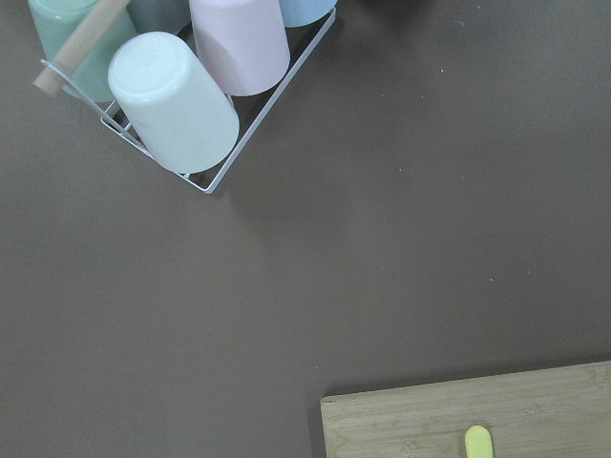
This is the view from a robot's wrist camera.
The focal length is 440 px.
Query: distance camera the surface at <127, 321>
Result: approx. 0.423 m
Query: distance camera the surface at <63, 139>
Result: approx. 0.452 m
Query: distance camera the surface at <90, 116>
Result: approx. 0.455 m
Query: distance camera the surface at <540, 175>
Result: approx. 0.429 m
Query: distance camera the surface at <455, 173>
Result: approx. 0.432 m
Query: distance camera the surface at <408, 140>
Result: approx. 0.439 m
